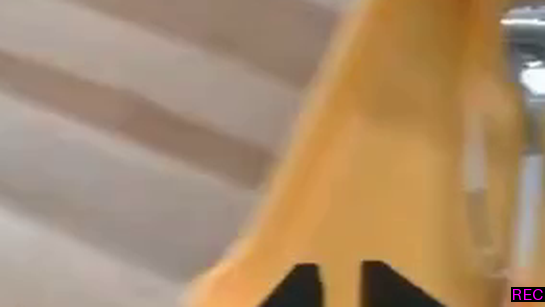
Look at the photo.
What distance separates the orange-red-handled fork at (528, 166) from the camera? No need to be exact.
Approx. 0.23 metres
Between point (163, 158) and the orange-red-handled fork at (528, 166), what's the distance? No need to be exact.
Approx. 0.14 metres
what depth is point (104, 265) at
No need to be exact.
Approx. 0.24 metres
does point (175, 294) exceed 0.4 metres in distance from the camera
No
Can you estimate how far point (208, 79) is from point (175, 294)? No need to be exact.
Approx. 0.08 metres
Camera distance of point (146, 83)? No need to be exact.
Approx. 0.25 metres
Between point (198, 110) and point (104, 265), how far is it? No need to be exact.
Approx. 0.07 metres
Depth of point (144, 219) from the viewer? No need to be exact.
Approx. 0.24 metres
